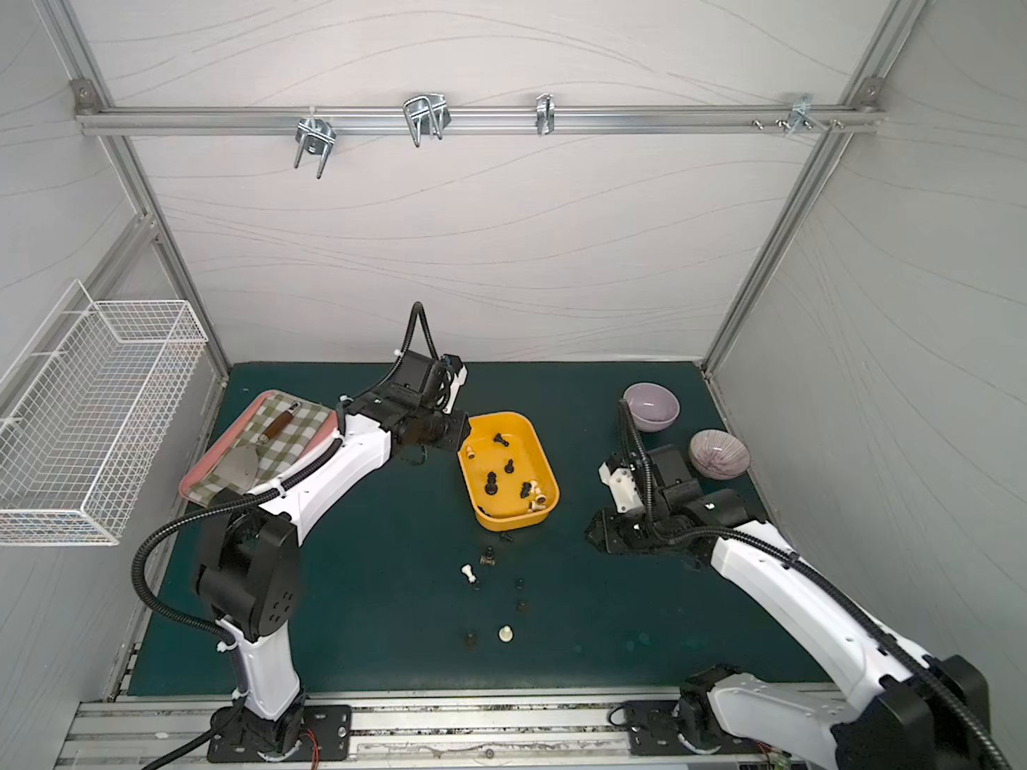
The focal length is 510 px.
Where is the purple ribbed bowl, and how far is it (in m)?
(717, 454), 1.055 m
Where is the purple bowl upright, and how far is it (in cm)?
(652, 408), 112.0 cm
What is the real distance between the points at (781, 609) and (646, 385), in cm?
67.6
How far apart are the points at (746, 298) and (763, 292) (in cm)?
3.3
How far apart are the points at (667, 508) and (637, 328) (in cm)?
67.8
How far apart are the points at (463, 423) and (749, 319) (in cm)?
75.8
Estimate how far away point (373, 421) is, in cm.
62.1
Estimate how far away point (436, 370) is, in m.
0.71
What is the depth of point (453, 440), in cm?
79.7
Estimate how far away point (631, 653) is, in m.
0.83
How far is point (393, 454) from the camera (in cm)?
65.1
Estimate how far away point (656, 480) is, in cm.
65.1
